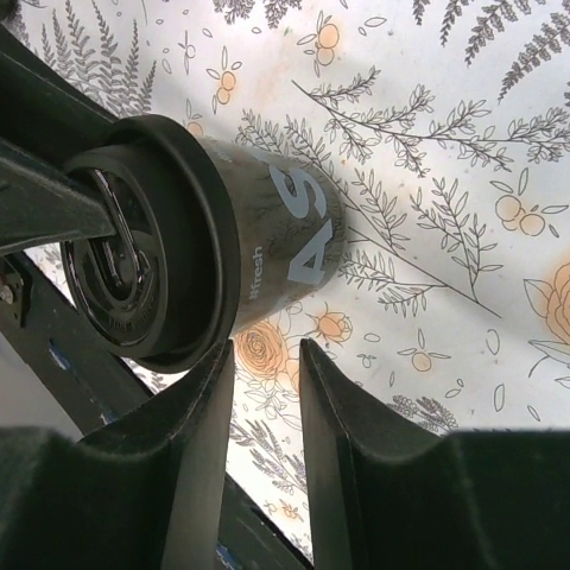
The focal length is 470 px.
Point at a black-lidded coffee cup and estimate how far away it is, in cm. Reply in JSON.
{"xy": [230, 230], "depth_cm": 13.8}
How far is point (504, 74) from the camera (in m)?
0.165
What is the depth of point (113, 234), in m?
0.159
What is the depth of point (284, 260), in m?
0.169
